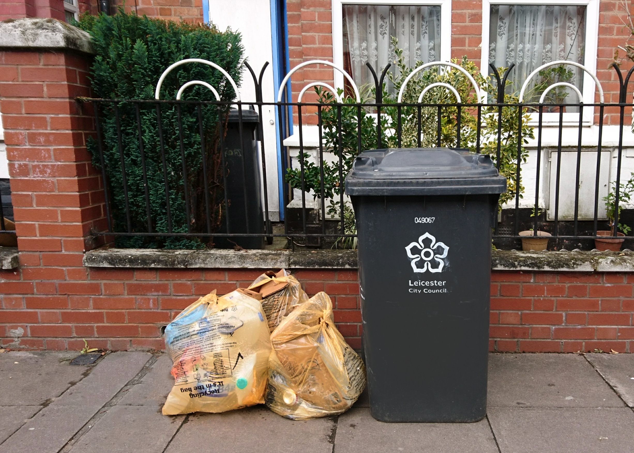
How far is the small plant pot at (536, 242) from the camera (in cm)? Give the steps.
Edges: (518, 235), (551, 235)
True size ~ 25.8 cm
Size in the image = 551 - 518 = 33 px
Focal length ~ 530 px
Distance from the camera = focal length * true size / size in the image = 530 * 25.8 / 33 = 414.4 cm
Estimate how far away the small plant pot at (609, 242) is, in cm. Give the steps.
Edges: (594, 240), (623, 240)
True size ~ 22.7 cm
Size in the image = 623 - 594 = 29 px
Distance from the camera = focal length * true size / size in the image = 530 * 22.7 / 29 = 414.9 cm
